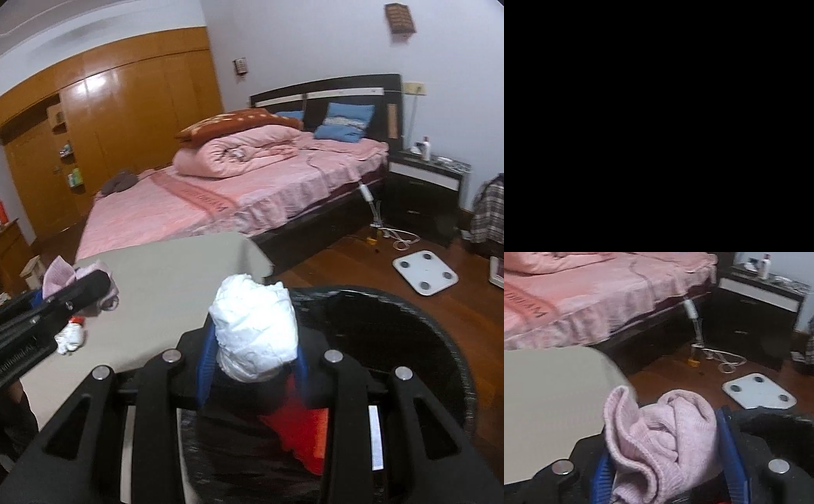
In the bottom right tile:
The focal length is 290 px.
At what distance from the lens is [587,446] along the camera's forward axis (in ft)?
0.31

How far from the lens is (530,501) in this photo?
0.221 ft

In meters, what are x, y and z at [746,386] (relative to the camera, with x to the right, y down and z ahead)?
(0.428, 0.048, 1.356)

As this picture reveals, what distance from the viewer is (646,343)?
1.33 m

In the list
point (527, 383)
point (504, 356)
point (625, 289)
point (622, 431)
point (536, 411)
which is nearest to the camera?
point (622, 431)

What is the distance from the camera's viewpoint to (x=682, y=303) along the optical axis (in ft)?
4.74

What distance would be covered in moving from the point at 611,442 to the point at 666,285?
1.31 meters

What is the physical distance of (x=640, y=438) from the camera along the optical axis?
0.329ft

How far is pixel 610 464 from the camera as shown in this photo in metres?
0.09

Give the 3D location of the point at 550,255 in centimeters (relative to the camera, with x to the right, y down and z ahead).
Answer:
(-47.5, -51.2, 107.5)

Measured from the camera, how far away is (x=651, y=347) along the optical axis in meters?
1.39

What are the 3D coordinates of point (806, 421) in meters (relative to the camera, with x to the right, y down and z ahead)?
(0.222, 0.072, 0.389)

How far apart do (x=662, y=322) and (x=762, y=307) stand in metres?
0.55

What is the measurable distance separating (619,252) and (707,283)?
57.3 cm

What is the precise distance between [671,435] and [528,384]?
376mm

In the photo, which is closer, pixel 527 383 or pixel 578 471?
pixel 578 471

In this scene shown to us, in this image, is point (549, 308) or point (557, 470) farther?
point (549, 308)

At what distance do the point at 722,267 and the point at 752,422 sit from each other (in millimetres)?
1473

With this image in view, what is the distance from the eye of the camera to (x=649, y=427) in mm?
111

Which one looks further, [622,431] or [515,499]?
[622,431]

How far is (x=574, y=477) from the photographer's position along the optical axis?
80 millimetres

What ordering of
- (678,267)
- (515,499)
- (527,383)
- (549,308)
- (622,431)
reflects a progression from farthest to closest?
1. (678,267)
2. (549,308)
3. (527,383)
4. (622,431)
5. (515,499)
